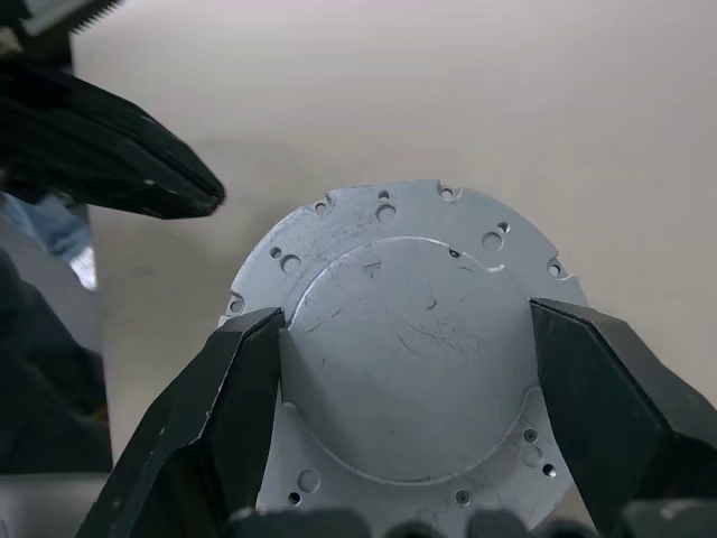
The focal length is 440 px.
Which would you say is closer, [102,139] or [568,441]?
[568,441]

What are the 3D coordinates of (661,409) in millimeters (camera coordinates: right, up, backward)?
(43, -20, -61)

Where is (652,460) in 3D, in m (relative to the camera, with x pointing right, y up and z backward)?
(0.042, -0.027, -0.062)

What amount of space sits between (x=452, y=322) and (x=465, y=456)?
0.028 m

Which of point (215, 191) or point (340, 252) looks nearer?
point (340, 252)

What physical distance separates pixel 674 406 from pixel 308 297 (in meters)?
0.069

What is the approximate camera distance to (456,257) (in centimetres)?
10.2

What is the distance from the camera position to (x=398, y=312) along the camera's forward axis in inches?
3.90

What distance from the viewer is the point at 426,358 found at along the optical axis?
0.316 ft

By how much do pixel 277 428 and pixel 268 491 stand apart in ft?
0.043

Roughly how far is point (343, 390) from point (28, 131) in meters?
0.120

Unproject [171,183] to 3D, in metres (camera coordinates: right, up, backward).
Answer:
(-0.056, 0.027, -0.138)

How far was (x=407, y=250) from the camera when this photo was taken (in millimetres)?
101

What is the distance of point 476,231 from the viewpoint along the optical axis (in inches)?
4.07

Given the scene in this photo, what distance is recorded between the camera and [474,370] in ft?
0.314

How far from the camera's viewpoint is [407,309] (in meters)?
0.099

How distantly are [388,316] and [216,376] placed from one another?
0.140 ft

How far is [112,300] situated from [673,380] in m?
0.213

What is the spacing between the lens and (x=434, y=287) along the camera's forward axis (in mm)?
100

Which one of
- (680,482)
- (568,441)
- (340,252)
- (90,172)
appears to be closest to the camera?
(680,482)

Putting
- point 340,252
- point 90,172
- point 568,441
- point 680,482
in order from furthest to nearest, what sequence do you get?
point 90,172
point 340,252
point 568,441
point 680,482

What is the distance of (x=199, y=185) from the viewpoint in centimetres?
14.1

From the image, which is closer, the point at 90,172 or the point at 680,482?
the point at 680,482
